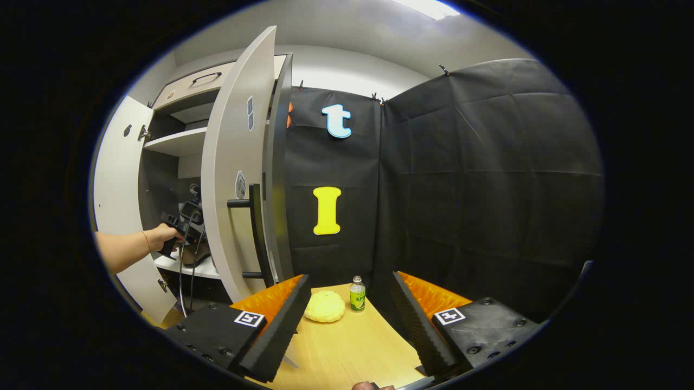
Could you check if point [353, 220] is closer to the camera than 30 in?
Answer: no
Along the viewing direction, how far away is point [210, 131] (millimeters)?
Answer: Roughly 113 mm from the viewpoint.
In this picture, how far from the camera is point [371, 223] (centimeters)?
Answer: Close to 120.2 cm.
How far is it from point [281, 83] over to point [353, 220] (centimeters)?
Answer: Best guess: 97.8 cm.
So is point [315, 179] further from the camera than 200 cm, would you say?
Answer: no
